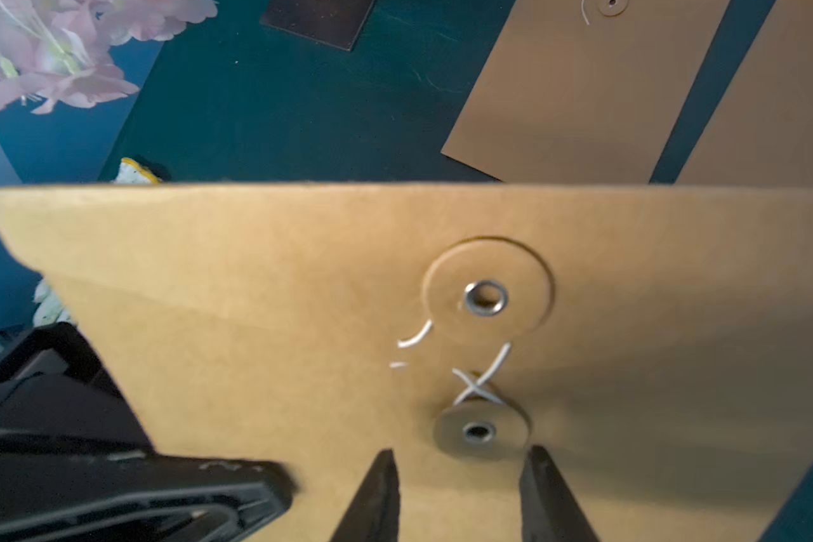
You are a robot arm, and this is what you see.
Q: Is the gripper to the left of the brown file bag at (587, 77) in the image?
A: Yes
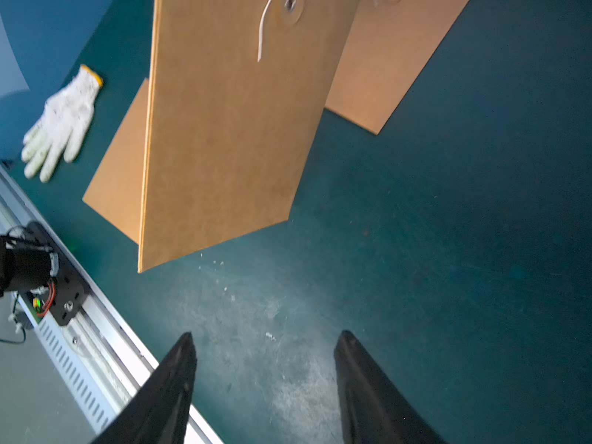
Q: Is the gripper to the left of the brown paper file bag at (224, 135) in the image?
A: No
